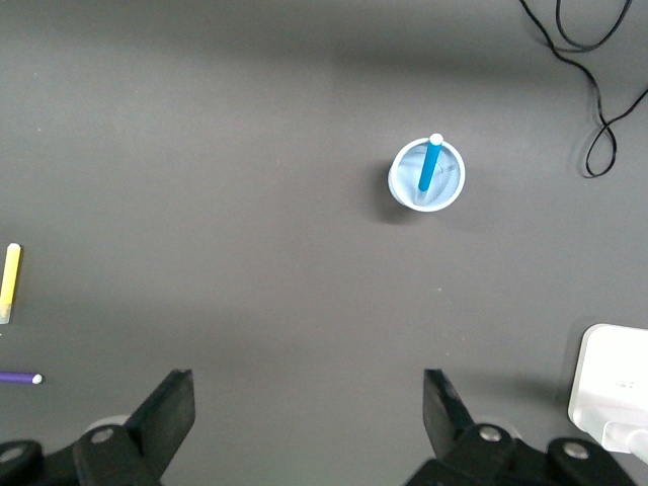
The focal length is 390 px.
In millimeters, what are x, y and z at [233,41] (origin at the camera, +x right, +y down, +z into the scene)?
(-137, -298, 570)

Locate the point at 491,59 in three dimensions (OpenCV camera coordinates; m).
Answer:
(0.236, -0.266, 0.557)

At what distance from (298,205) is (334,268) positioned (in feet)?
0.364

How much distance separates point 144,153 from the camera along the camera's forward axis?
0.592 metres

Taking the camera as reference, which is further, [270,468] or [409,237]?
[270,468]

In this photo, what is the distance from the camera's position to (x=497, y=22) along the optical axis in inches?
21.72

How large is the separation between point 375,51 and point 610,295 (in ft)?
1.649

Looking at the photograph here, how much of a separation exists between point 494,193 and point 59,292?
693 mm

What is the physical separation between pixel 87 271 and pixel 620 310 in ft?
2.697

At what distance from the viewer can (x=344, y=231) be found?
590mm

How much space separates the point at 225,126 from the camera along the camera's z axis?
0.582 m

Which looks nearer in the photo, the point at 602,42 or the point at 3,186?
the point at 602,42

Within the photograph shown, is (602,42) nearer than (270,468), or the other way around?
(602,42)

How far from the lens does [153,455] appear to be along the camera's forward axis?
119 mm

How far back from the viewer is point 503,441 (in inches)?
3.96

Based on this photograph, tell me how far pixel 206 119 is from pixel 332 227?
0.813ft

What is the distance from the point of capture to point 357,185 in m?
0.583

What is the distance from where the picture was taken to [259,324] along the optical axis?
24.04 inches

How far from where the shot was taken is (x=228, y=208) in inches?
23.41

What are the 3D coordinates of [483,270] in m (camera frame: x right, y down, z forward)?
(0.235, 0.040, 0.587)

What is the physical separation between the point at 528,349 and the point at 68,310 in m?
0.725
